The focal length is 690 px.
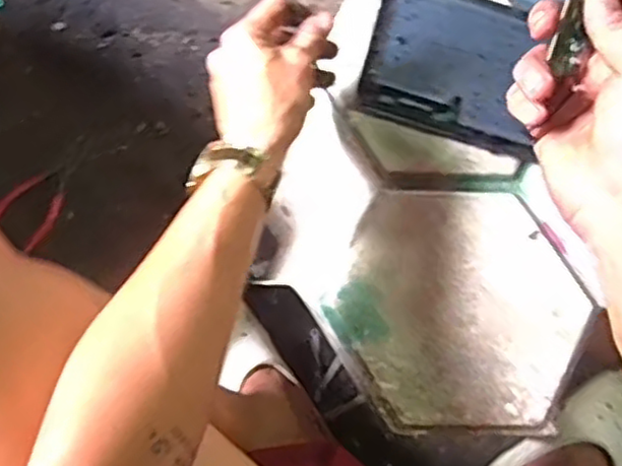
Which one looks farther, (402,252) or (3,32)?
(3,32)

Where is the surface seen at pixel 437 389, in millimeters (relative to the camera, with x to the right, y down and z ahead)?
(90, 116, 540)

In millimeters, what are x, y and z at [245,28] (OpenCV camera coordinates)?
(-47, -140, 468)

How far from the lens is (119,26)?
819 mm

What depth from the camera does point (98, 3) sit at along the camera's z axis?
0.809 metres

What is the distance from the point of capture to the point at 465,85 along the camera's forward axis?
58.6 cm

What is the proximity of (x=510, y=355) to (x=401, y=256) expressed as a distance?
109 millimetres

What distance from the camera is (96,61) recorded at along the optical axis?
786 millimetres

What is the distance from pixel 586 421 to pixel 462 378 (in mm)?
271

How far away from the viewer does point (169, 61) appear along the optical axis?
2.716ft

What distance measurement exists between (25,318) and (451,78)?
39.0 centimetres

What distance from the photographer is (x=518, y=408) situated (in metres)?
0.547

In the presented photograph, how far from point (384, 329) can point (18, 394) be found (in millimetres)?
286

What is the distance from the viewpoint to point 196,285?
376 mm

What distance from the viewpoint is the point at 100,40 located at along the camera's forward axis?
0.787 metres

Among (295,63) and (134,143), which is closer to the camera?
(295,63)

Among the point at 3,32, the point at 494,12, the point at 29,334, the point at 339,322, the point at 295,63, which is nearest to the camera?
the point at 29,334

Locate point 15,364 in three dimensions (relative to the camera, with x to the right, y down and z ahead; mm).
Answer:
(-156, 70, 346)

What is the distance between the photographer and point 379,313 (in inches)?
21.44

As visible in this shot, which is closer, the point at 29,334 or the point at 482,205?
the point at 29,334

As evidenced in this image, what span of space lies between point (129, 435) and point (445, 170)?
1.179 ft

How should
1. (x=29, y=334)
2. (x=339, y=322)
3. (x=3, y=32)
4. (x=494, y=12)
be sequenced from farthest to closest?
(x=3, y=32)
(x=494, y=12)
(x=339, y=322)
(x=29, y=334)

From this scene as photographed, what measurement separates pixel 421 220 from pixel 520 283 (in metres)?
0.089
